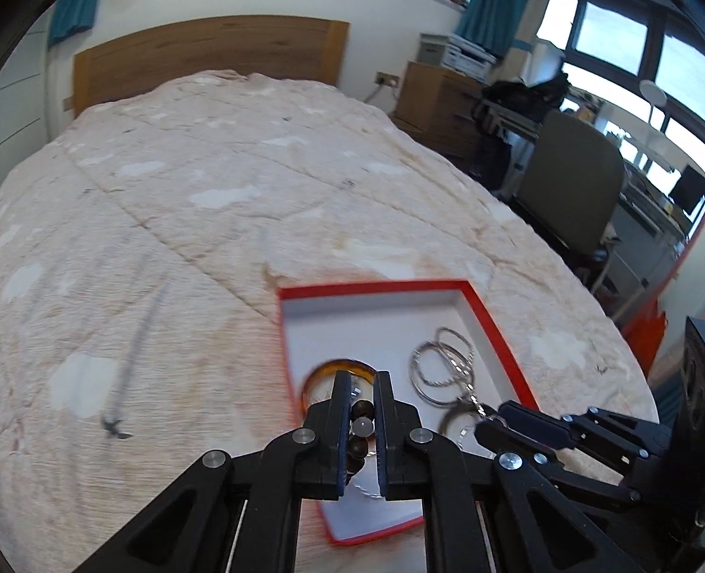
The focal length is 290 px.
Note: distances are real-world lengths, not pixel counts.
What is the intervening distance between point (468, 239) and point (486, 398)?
0.273 meters

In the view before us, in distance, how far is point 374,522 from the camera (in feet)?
0.507

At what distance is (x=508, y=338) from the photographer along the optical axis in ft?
0.966

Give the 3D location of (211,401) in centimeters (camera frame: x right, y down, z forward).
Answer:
(-10.9, 8.6, 19.0)

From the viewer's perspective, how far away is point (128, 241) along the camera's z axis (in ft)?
0.972

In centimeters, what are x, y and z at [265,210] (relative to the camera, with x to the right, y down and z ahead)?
(-12.6, -11.1, 39.7)

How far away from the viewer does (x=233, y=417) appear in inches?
7.35

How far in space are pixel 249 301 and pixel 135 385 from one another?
0.449ft

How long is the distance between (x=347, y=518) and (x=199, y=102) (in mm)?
1197

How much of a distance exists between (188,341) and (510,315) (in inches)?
14.12

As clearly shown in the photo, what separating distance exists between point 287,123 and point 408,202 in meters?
0.519

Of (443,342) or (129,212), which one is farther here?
(129,212)

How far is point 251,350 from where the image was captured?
231mm

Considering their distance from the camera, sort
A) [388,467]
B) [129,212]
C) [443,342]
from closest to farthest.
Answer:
[388,467] < [443,342] < [129,212]

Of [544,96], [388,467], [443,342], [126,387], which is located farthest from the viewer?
[544,96]

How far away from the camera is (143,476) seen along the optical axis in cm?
13.4

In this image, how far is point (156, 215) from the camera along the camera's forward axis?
0.347 m

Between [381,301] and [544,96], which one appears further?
[544,96]

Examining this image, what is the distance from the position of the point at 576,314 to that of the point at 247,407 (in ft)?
1.526

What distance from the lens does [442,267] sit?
36.2cm

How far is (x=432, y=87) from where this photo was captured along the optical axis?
1.307 m

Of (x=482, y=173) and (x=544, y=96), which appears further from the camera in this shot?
(x=482, y=173)

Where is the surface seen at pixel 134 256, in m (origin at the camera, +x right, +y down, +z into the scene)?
(-0.268, -0.041, 0.280)
